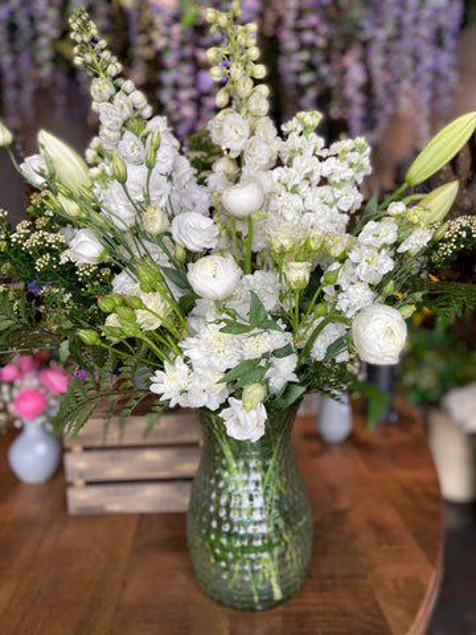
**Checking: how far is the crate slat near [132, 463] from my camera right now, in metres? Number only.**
1.133

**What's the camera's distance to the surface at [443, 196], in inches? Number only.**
33.4

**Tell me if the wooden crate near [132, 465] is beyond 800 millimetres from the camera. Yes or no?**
Yes.

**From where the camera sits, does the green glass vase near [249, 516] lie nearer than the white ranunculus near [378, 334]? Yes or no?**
No.

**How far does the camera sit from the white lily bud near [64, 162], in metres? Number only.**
0.824

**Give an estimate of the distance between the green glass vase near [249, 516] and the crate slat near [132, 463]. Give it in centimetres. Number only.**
26.6

